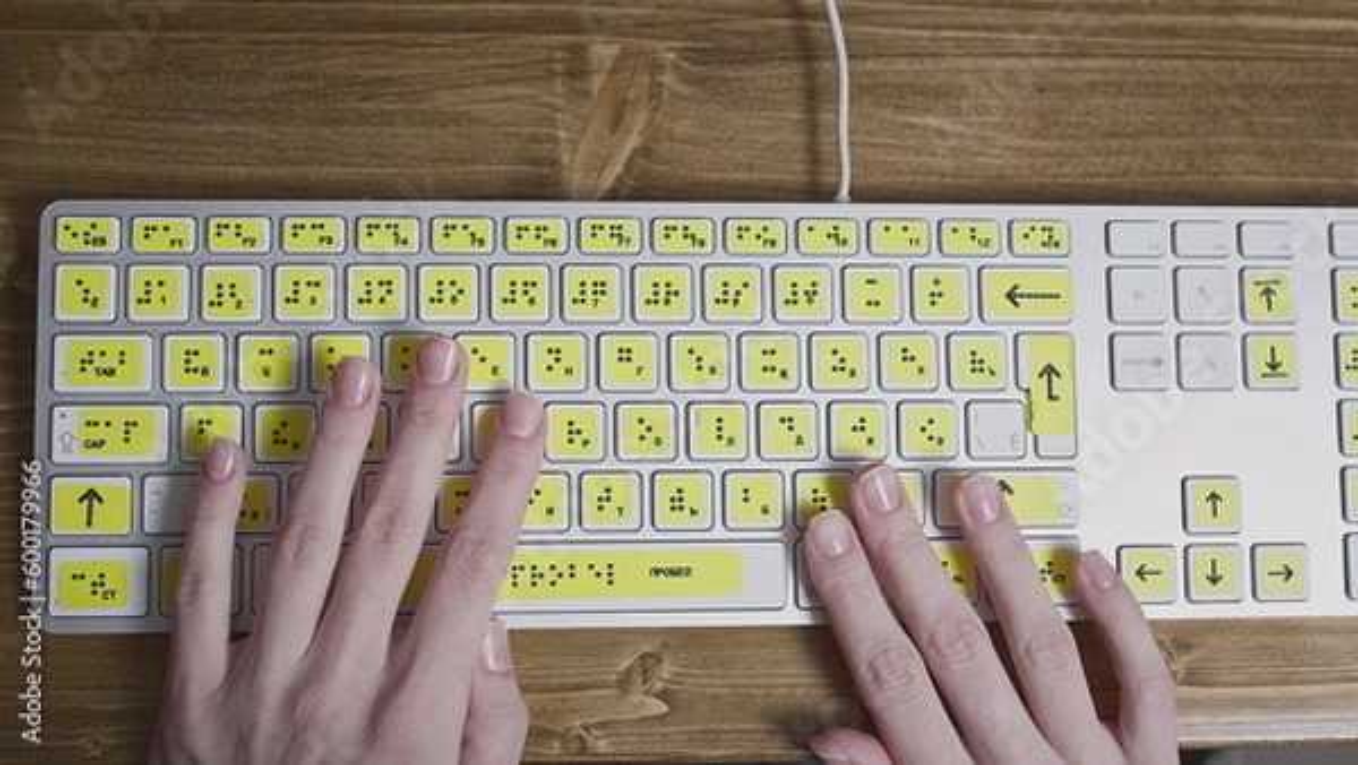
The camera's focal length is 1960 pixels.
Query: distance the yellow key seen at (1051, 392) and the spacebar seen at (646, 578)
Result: Approx. 0.126 m
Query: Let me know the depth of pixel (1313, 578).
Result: Approx. 0.553 m
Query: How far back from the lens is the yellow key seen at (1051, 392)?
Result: Approx. 0.552 m
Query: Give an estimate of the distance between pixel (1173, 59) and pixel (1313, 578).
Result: Approx. 0.157 m
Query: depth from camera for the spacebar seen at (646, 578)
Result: Approx. 0.542 m
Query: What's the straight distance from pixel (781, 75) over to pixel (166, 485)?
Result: Approx. 0.211 m
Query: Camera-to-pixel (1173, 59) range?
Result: Approx. 0.579 m
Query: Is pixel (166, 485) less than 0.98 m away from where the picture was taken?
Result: Yes
